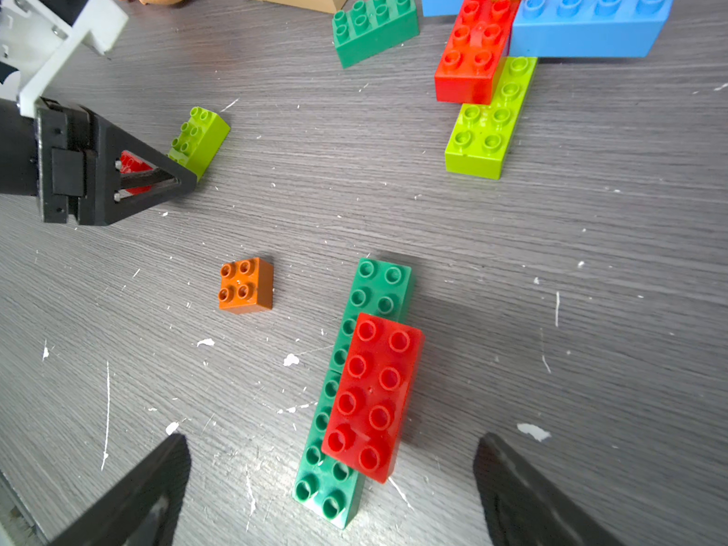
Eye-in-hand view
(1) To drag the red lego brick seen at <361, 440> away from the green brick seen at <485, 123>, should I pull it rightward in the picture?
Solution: no
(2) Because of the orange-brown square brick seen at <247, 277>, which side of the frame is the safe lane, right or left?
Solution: right
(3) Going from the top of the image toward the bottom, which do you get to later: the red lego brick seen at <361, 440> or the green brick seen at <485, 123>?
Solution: the red lego brick
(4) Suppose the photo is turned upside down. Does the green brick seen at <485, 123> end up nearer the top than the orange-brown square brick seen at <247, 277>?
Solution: no
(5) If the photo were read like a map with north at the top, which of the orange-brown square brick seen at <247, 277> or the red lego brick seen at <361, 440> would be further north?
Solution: the orange-brown square brick
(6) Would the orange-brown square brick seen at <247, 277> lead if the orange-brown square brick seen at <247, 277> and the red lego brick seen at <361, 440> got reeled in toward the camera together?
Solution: no
